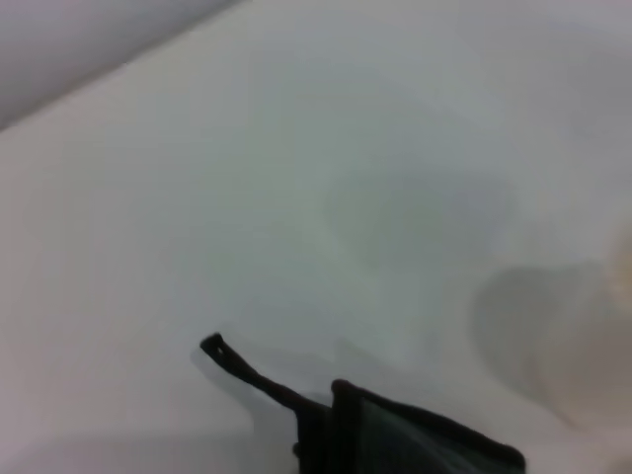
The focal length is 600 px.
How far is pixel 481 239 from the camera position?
303 millimetres

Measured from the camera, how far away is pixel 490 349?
269mm

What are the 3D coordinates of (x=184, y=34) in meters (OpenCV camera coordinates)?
(-0.074, -0.122, 0.360)

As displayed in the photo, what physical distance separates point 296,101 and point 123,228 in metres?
0.124

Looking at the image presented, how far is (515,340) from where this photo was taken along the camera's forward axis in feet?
0.896

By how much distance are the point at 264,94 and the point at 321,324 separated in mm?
145

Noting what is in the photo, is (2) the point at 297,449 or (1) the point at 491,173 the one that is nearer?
(2) the point at 297,449

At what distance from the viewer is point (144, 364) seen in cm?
24.3

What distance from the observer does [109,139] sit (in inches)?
12.03

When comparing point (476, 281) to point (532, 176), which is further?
point (532, 176)

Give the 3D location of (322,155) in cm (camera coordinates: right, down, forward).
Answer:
(0.7, -4.5, 32.0)

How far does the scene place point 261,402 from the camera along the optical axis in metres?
0.241

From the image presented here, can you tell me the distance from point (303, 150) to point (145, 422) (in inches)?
6.26

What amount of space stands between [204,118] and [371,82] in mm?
103

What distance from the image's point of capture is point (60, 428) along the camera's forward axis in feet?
0.737

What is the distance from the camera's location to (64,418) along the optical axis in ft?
0.745

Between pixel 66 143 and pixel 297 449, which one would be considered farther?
pixel 66 143
